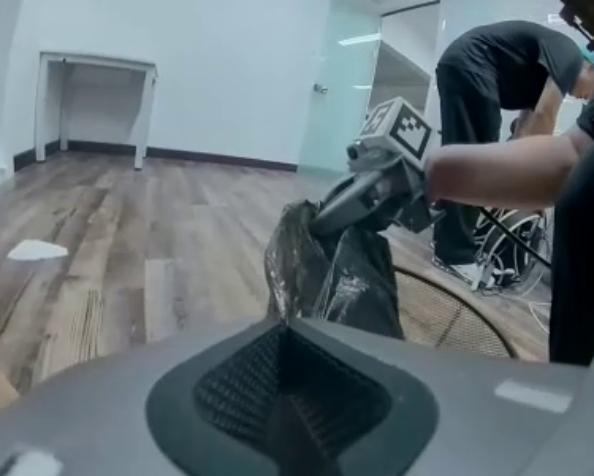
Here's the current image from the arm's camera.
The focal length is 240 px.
Can the camera see the white desk right now? Answer: yes
What's the depth of the spot at (284, 134) in this frame? A rough figure will do. Answer: approximately 2.5 m
Estimate how far the spot at (118, 273) lies from the spot at (203, 59) in the physical scene. A rough figure will do. Answer: approximately 2.1 m
